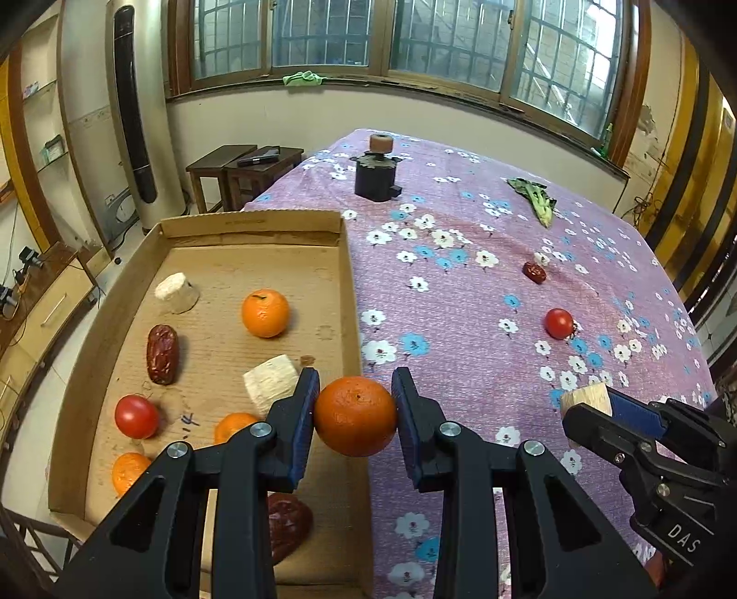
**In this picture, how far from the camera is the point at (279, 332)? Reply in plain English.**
From where the picture was taken, the point at (279, 332) is about 20.1 centimetres away.

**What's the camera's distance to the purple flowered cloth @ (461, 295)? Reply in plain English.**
In camera coordinates, the purple flowered cloth @ (461, 295) has a depth of 26.8 centimetres.

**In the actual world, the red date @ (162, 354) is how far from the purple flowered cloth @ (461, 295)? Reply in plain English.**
As the crow flies, the red date @ (162, 354) to the purple flowered cloth @ (461, 295) is 26.4 centimetres.

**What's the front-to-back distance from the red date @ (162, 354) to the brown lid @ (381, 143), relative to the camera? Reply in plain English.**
The camera's distance to the brown lid @ (381, 143) is greater than its distance to the red date @ (162, 354) by 17.9 centimetres.

